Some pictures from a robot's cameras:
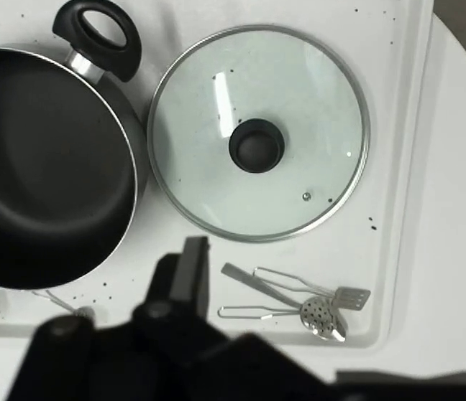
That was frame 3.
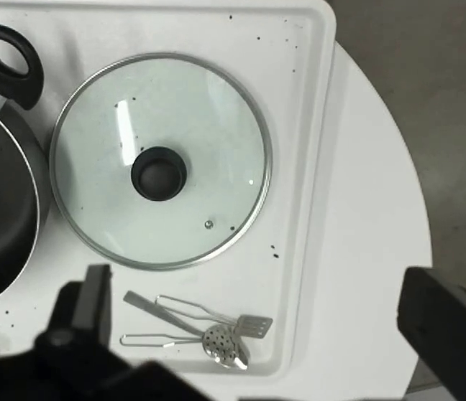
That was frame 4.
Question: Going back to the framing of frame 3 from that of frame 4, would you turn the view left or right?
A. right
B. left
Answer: B.

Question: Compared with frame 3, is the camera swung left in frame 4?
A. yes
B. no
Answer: B.

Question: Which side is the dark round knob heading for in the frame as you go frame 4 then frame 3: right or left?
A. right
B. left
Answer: A.

